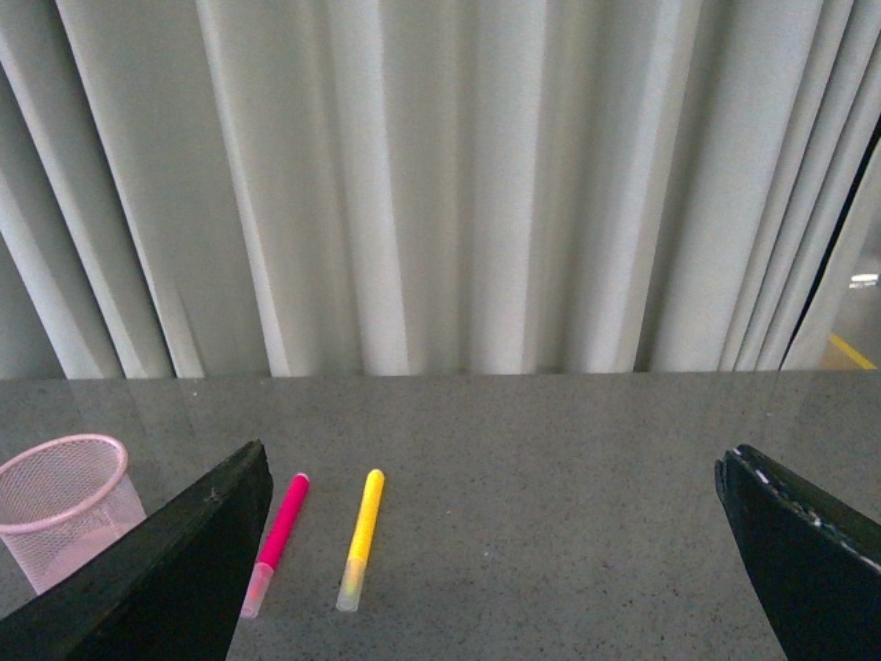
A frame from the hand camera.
Prompt: Would you say the end effector should go up or down, in its camera view, to point directly at the pink pen?
(A) down
(B) up
Response: (A)

Prompt: how much left or right till im lined up with the pink pen
(A) 0.141 m right
(B) 0.141 m left
Response: (B)

Prompt: Distance the end effector must still advance to draw level with the pink pen?
(A) 0.047 m
(B) 0.097 m
(C) 0.198 m
Response: (C)

